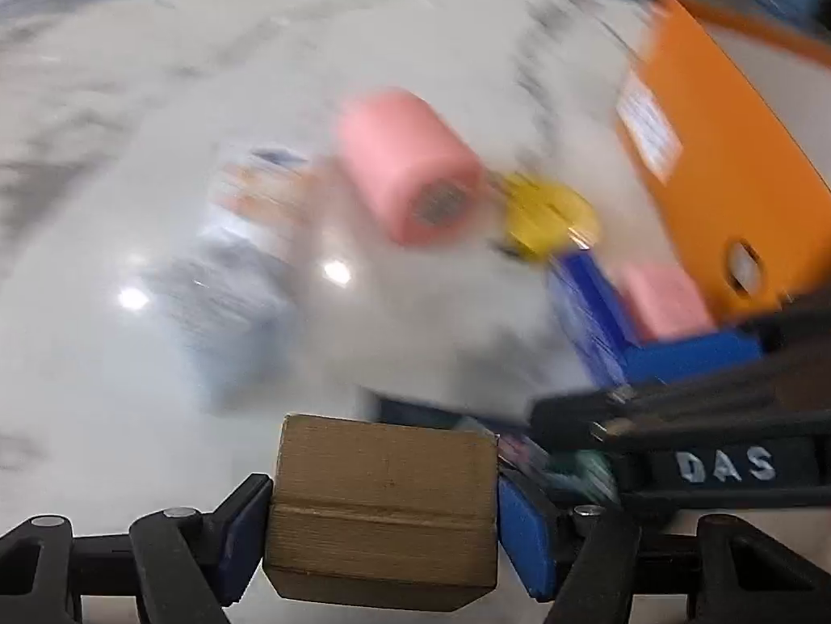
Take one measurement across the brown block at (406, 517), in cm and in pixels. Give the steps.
Physical span ~ 4.9 cm
Opposite edges: (271, 505), (497, 526)
Span in pixels = sqrt((497 - 271)**2 + (526 - 505)**2) = 227 px
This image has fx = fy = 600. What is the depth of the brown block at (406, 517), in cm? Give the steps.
Distance = focal length * physical span / span in pixels = 600 * 4.9 / 227 = 13.0 cm
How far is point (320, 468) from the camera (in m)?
0.129
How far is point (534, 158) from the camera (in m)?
0.371
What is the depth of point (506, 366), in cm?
28.0
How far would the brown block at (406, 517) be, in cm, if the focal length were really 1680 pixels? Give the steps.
Distance = focal length * physical span / span in pixels = 1680 * 4.9 / 227 = 36.3 cm
